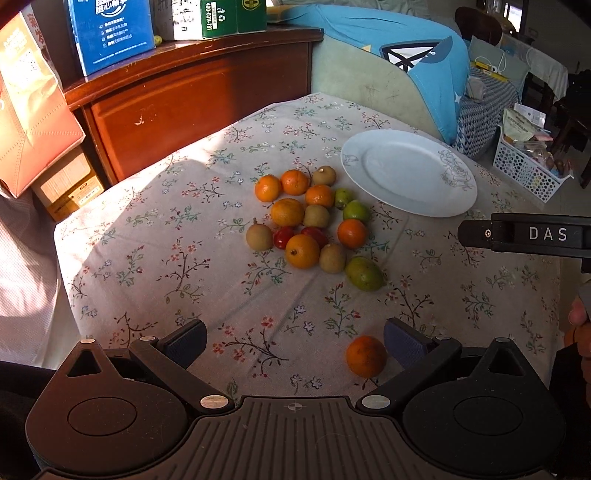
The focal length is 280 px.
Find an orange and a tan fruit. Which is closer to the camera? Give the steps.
Orange: pixel (366, 355), depth ~ 18.1 cm
Tan fruit: pixel (317, 215), depth ~ 28.0 cm
Compare the depths: 18.1 < 28.0
Closer: orange
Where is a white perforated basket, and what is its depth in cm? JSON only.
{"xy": [512, 162], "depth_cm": 93.2}
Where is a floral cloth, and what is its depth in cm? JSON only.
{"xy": [157, 254], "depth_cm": 26.8}
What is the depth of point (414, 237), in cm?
28.9
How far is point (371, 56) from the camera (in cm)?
41.0
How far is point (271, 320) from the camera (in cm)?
22.3
